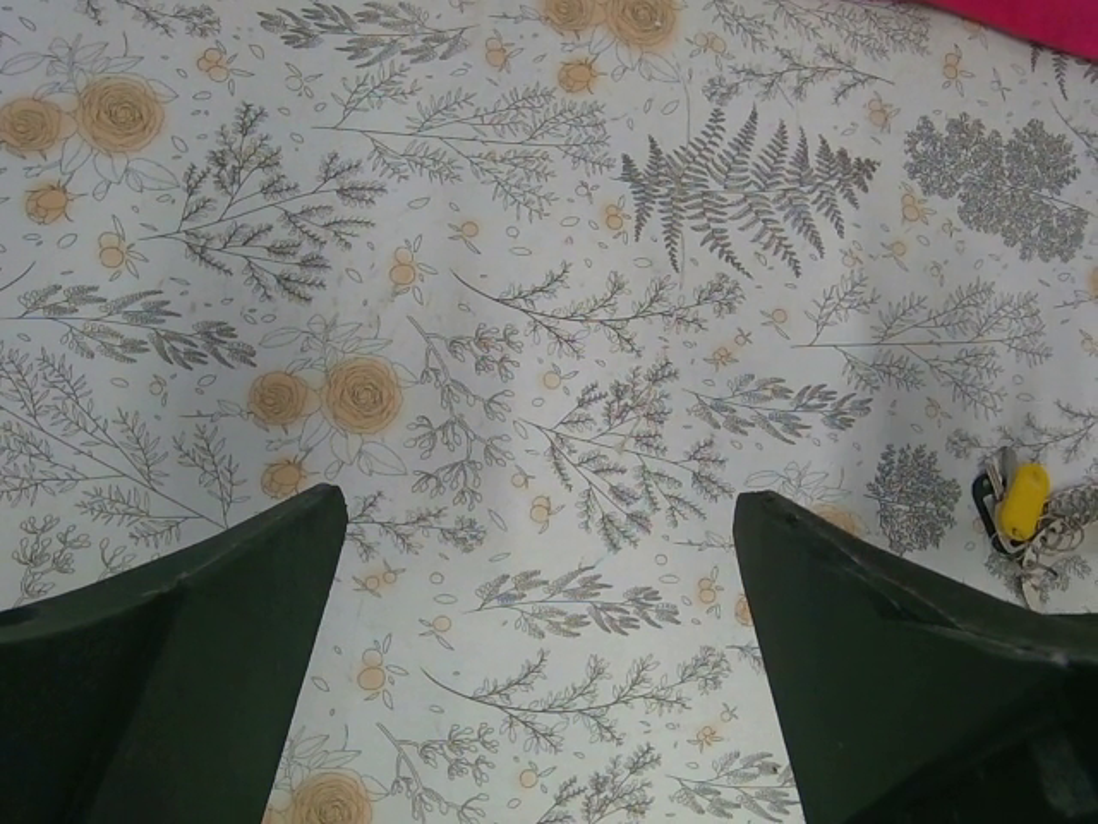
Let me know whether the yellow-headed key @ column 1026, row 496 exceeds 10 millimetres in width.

yes

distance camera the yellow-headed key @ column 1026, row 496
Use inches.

14.9 inches

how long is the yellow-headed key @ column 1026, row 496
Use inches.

1.8 inches

